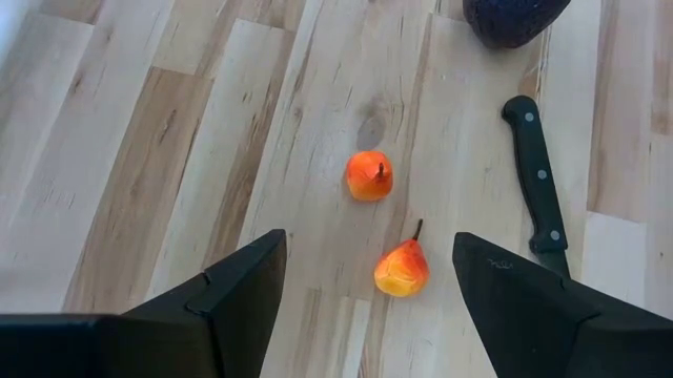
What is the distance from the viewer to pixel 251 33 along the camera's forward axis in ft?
0.773

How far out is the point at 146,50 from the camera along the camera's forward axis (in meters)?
0.227

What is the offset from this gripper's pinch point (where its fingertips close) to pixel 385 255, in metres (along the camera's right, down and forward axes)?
(0.019, 0.021, 0.104)

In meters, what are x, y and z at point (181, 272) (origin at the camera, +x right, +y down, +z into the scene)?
(-0.095, 0.048, 0.203)

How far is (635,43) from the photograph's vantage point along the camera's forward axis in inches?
10.19

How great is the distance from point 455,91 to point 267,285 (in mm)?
206

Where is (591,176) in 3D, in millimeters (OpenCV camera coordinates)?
(176, -10, 236)

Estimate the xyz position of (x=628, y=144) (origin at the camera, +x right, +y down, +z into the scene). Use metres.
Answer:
(0.208, -0.034, 0.242)

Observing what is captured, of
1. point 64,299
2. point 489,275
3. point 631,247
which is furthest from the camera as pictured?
point 631,247

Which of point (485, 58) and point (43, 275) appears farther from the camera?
point (485, 58)

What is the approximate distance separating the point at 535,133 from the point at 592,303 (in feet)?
0.634

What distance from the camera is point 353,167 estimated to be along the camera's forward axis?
0.664 ft

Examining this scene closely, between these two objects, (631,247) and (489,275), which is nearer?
(489,275)

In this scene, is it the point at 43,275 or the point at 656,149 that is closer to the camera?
the point at 43,275

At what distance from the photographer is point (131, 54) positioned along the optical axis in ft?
0.741

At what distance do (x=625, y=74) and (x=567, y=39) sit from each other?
0.050m

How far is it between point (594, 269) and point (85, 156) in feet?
1.104

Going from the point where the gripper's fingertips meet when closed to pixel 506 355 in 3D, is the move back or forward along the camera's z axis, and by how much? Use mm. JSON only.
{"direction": "back", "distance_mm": 31}

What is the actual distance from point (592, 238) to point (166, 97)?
29.9cm

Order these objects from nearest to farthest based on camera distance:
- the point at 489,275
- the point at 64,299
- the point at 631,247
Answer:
the point at 489,275, the point at 64,299, the point at 631,247

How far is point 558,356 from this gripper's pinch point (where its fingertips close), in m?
0.057

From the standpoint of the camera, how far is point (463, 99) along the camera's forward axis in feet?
0.784

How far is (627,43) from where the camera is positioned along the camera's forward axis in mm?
258

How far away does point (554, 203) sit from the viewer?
0.218m

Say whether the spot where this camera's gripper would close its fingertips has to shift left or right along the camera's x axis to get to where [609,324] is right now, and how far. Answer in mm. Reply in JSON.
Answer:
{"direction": "right", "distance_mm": 34}

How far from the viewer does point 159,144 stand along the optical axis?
8.52 inches

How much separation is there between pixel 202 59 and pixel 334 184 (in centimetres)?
12.4
